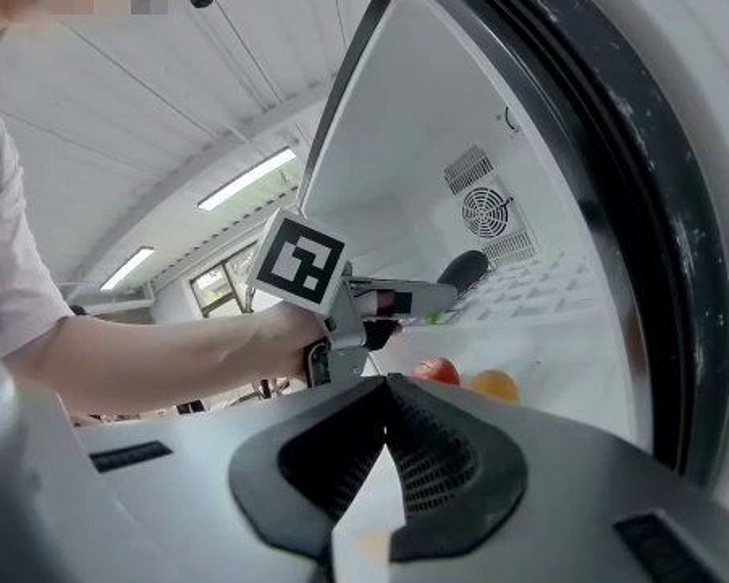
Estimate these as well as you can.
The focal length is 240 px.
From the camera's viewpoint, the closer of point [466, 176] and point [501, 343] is point [466, 176].
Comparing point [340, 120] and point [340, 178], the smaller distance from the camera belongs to point [340, 120].
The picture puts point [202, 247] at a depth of 3841mm.
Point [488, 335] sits 439mm from the camera.
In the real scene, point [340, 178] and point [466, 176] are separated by 197mm, point to point.
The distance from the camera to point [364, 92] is 178mm.
